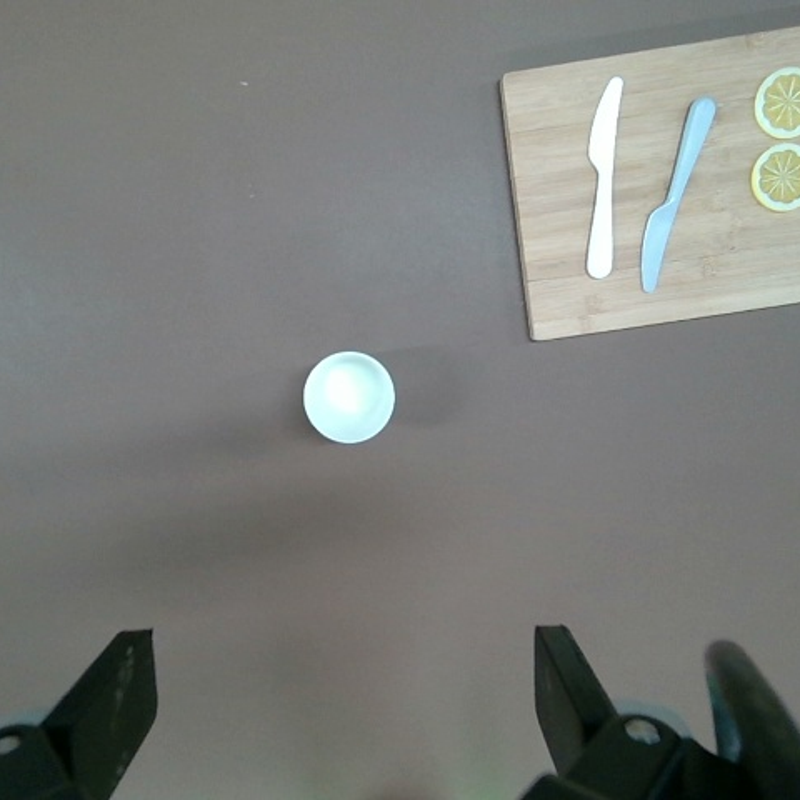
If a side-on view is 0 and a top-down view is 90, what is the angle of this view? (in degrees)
82 deg
